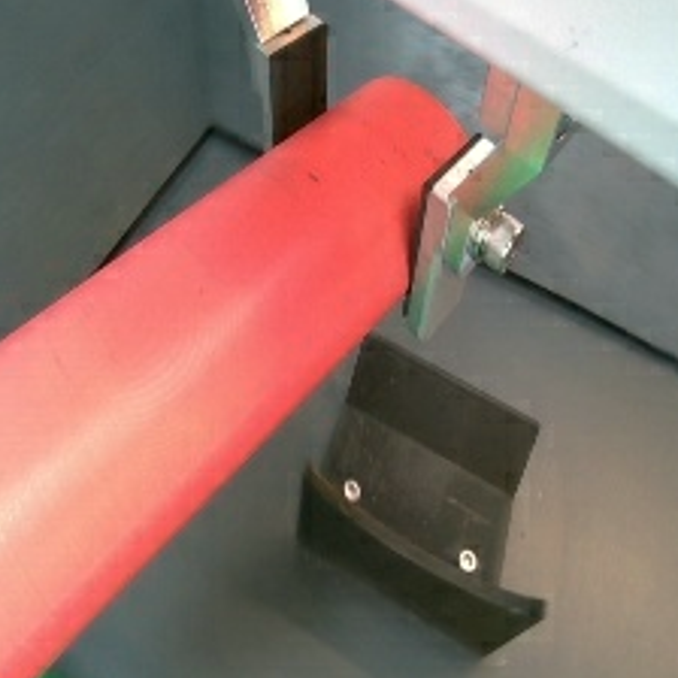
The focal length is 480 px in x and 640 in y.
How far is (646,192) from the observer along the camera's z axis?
0.37 metres

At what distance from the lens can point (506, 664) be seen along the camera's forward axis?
27.1cm

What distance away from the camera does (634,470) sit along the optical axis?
33.6 centimetres

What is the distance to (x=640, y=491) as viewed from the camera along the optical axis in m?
0.33

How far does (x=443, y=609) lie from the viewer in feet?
0.84

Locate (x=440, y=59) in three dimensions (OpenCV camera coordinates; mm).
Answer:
(85, -176, 395)

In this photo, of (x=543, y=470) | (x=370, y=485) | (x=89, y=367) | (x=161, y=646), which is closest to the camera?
(x=89, y=367)

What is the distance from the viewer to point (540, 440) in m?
0.34

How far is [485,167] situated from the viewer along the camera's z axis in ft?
0.40

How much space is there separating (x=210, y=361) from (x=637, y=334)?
0.38 m

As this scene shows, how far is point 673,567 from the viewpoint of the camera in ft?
1.01

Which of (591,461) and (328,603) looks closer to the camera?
(328,603)

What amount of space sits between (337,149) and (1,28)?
1.009ft

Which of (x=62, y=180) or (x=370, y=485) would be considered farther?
(x=62, y=180)

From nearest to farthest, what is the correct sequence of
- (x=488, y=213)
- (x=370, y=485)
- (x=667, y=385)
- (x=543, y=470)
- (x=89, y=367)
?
(x=89, y=367), (x=488, y=213), (x=370, y=485), (x=543, y=470), (x=667, y=385)

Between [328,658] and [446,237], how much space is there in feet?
0.69

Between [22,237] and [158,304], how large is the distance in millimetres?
275

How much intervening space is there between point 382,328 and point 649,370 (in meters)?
0.21

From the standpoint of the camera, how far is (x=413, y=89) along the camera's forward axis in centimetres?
16.1

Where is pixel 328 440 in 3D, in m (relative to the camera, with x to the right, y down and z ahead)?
(-0.007, 0.051, 0.322)

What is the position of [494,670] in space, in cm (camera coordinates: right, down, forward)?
(8.8, 14.0, 26.9)

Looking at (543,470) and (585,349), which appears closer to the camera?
(543,470)

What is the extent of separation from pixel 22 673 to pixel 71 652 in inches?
7.30
